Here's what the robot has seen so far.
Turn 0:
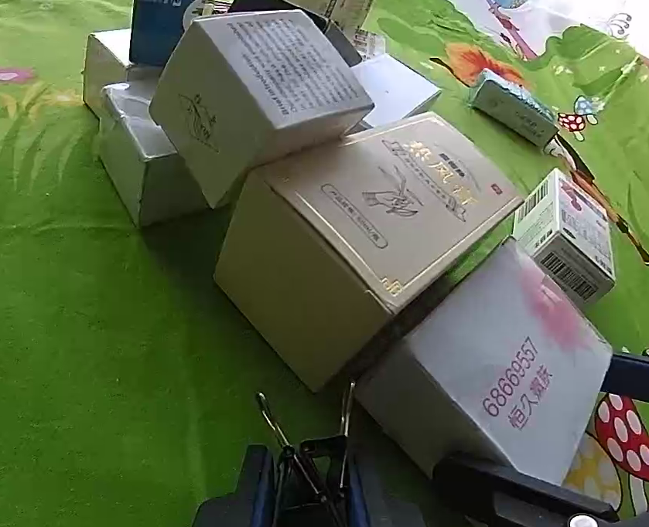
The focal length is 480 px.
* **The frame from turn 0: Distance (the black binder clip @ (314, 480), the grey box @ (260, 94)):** 9.6cm.
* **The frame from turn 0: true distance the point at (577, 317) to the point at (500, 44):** 42.9cm.
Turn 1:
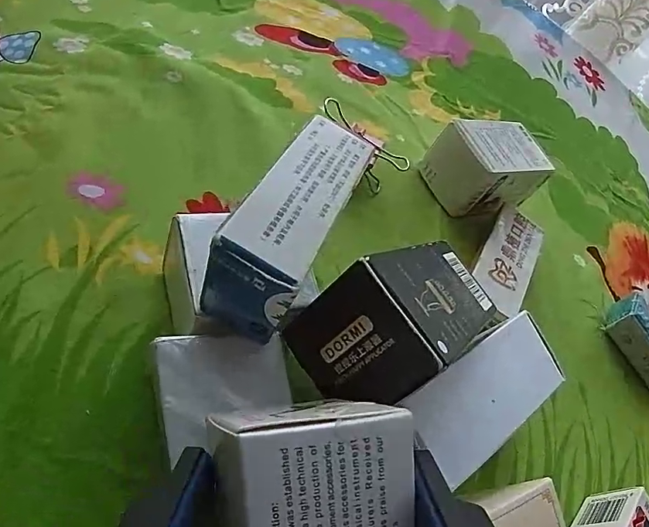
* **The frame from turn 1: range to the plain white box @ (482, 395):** 15.6cm.
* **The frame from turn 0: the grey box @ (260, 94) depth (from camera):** 10.8cm.
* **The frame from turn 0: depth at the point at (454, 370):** 12.5cm.
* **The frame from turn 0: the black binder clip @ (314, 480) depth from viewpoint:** 11.3cm.
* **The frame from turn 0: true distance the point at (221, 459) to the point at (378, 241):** 7.1cm.
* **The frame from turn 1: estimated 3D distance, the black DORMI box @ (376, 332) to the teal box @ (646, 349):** 23.8cm.
